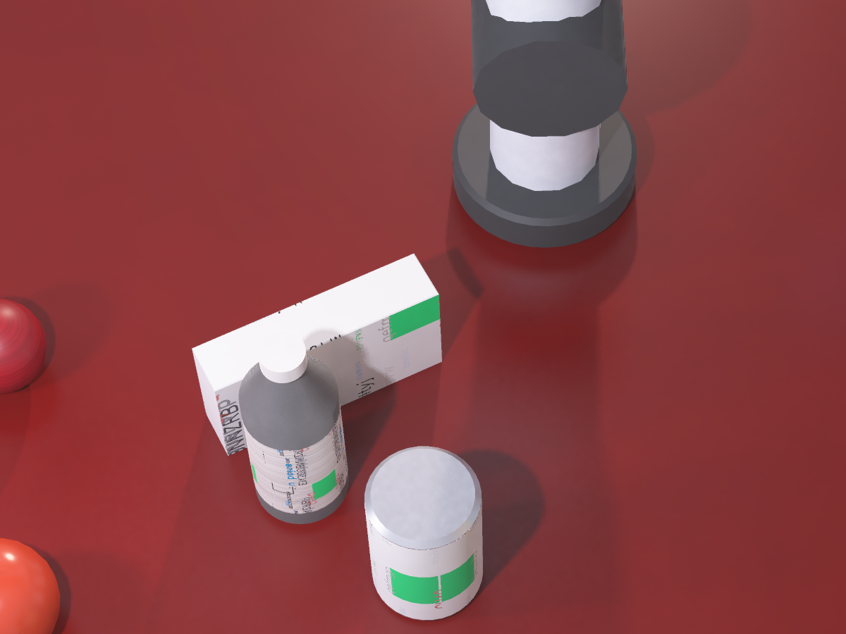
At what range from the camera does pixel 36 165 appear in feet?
5.603

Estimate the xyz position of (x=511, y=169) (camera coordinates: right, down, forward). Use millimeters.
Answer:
(64, -107, 1629)

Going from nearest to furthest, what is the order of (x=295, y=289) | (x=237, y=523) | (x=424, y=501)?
(x=424, y=501) < (x=237, y=523) < (x=295, y=289)

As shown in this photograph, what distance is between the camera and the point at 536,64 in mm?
1491

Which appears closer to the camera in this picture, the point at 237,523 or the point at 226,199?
the point at 237,523

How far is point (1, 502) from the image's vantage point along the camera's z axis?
1550 mm

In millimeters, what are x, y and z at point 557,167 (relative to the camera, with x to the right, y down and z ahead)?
(96, -107, 1614)

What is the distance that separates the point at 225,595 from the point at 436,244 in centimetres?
31.7

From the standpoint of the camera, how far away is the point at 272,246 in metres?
1.661

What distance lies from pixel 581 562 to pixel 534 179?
0.289 metres

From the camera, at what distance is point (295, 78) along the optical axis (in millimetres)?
1747

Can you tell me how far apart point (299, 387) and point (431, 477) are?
0.331 feet

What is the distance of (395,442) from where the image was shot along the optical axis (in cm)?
156.6

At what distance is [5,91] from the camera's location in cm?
174.8

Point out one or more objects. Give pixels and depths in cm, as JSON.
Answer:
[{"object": "can", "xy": [425, 532], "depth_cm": 140.4}]

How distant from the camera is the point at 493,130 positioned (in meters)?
1.626

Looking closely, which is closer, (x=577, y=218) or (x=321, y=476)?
(x=321, y=476)

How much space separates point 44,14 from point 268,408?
1.676ft
